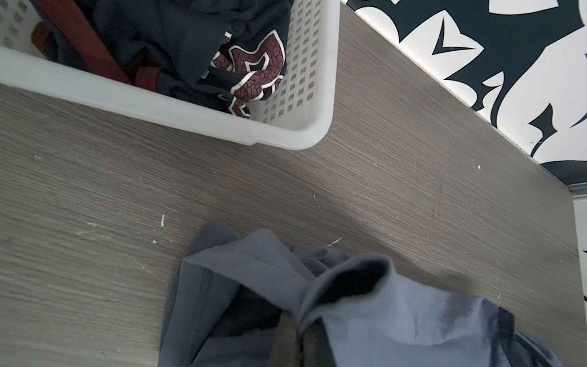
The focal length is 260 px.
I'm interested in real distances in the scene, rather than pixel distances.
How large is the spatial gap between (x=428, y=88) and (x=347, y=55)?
0.182 meters

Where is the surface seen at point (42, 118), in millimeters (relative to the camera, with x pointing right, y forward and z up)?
(-204, 215, 50)

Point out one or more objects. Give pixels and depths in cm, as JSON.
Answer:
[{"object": "white perforated basket", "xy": [157, 100], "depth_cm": 15.5}]

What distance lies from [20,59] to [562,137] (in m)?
0.852

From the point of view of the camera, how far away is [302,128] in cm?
20.4

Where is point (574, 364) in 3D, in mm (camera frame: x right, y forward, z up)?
(544, 509, -328)

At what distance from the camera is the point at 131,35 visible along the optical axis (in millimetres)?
195

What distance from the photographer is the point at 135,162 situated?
239 mm

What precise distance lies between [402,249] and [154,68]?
349 mm

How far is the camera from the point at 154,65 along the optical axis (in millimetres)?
213

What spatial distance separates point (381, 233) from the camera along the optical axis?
13.88 inches

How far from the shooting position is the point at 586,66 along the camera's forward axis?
428 mm

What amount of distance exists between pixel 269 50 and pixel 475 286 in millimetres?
449

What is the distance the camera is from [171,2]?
0.189 meters

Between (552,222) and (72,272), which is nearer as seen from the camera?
(72,272)

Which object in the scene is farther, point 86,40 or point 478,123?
point 478,123

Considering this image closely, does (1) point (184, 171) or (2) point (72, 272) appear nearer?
(2) point (72, 272)

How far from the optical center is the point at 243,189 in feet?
0.916
